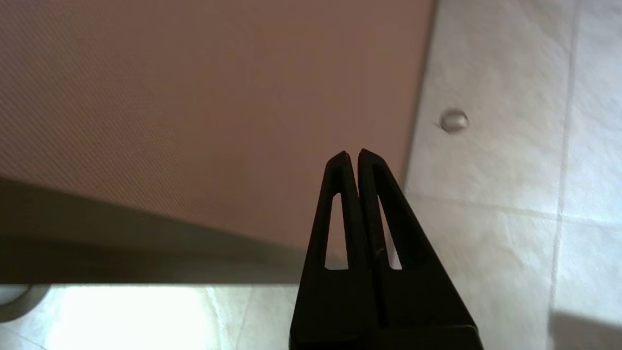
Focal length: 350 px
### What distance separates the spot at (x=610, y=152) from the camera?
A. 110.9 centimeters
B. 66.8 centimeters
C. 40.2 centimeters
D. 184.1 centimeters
B

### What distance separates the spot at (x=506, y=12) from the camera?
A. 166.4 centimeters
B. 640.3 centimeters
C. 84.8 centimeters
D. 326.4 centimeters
C

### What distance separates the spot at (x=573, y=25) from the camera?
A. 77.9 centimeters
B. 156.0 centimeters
A

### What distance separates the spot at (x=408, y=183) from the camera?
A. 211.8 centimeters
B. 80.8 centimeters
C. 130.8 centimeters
B

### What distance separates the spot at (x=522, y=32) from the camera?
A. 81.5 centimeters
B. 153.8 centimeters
A

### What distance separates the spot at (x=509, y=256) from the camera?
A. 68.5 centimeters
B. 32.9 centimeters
A

